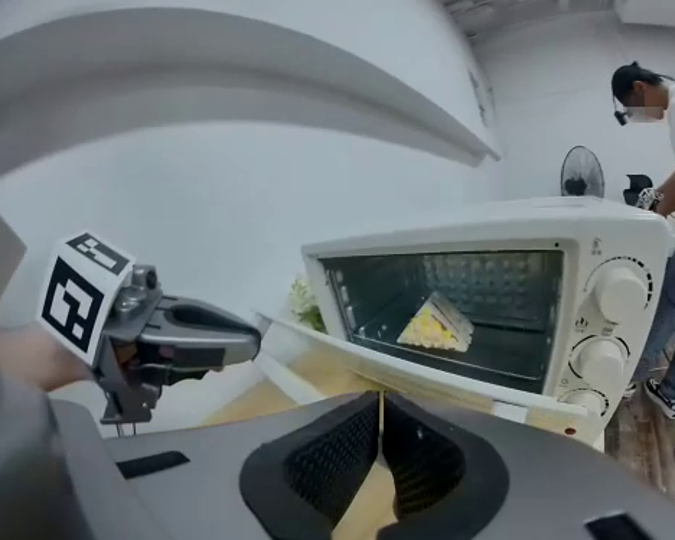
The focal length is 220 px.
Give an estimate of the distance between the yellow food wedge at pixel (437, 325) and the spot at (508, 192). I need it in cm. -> About 281.3 cm
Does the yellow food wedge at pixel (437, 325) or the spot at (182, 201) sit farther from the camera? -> The spot at (182, 201)
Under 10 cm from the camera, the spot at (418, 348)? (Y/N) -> N
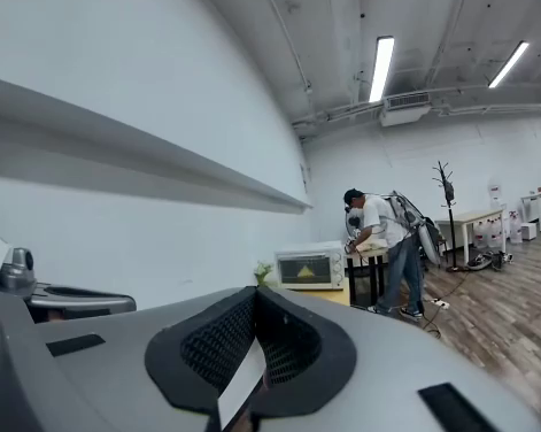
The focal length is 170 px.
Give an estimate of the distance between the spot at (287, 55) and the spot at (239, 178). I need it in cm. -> About 191.3 cm
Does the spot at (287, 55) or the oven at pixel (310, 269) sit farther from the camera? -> The spot at (287, 55)
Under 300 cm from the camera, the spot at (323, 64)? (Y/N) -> Y
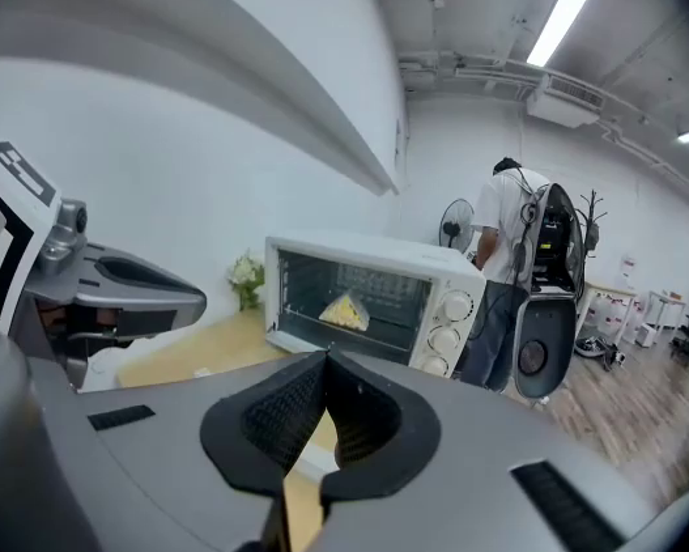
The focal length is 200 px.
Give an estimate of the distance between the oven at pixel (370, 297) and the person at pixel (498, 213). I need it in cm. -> About 77.3 cm
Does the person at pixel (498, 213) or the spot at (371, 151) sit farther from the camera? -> The spot at (371, 151)
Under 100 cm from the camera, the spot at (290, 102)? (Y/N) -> Y
